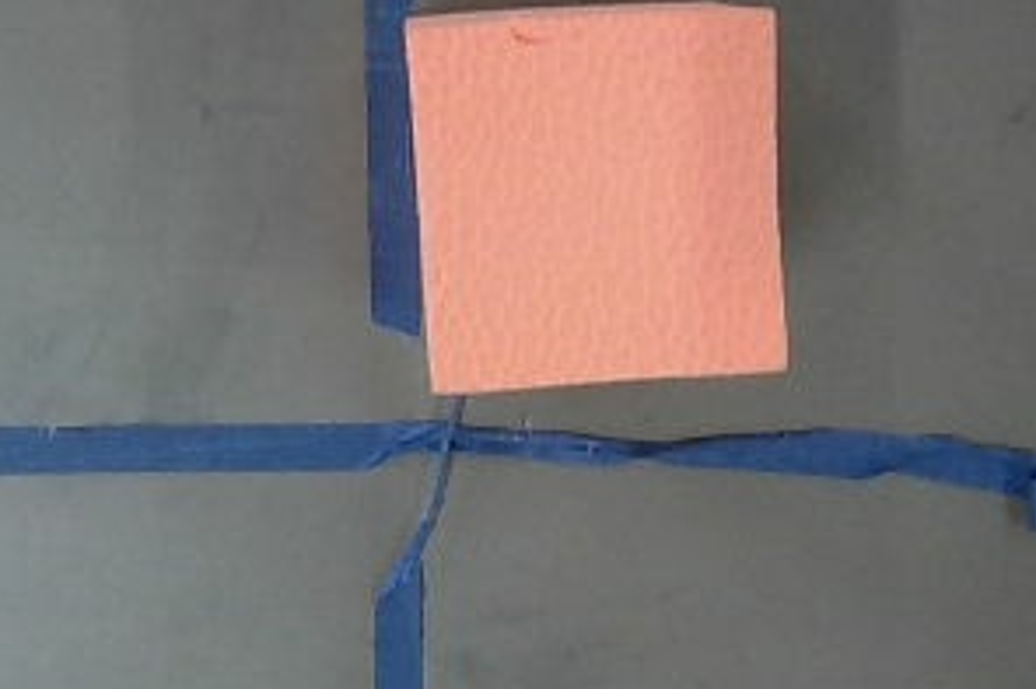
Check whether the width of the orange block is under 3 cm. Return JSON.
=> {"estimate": false}
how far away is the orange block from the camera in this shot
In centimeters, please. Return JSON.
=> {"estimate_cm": 26.0}
